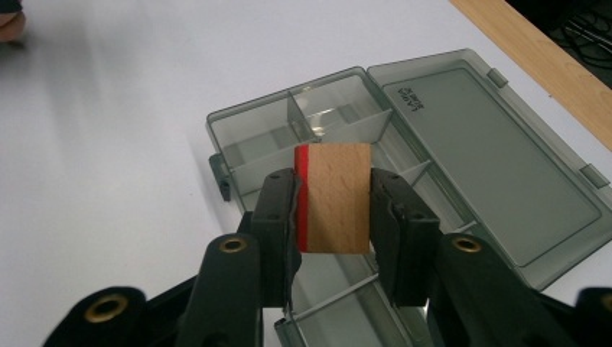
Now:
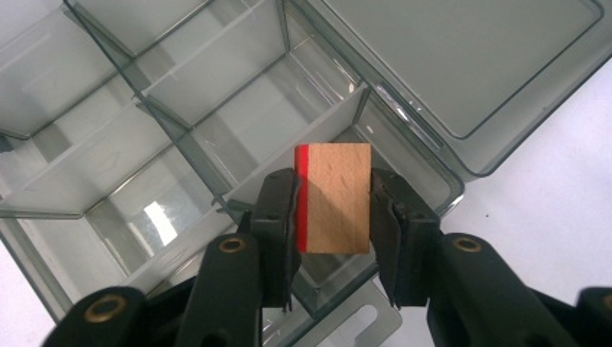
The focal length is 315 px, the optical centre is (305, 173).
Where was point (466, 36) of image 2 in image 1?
[519, 207]
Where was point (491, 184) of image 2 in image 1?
hidden
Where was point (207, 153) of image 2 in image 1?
hidden
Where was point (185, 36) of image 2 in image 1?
hidden
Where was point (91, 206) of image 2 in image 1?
hidden
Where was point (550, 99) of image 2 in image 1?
[571, 258]
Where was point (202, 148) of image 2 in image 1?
hidden
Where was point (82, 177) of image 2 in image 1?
hidden
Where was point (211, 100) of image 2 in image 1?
hidden
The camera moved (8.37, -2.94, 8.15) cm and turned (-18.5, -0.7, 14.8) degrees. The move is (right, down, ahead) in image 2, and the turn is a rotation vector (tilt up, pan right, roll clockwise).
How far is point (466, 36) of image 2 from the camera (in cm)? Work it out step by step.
Same point in image 1: (519, 207)
Lens distortion: small
Without the rotation = (519, 207) rotated by (18.5, 0.7, -14.8) degrees = (523, 45)
Shift in x = 523 − 466 = 57 px
Pixels from centre = 523 − 305 = 218 px
Depth = (focal length × move right − pixels from centre × move ahead) / shift = (315 × 8.37 − 218 × 8.15) / 57 = (2636.55 − 1776.7) / 57 = 859.85 / 57 = 15.1 cm
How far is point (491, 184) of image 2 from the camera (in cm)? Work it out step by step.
Same point in image 1: hidden, so can't triangulate
Depth ≈ 14.2 cm
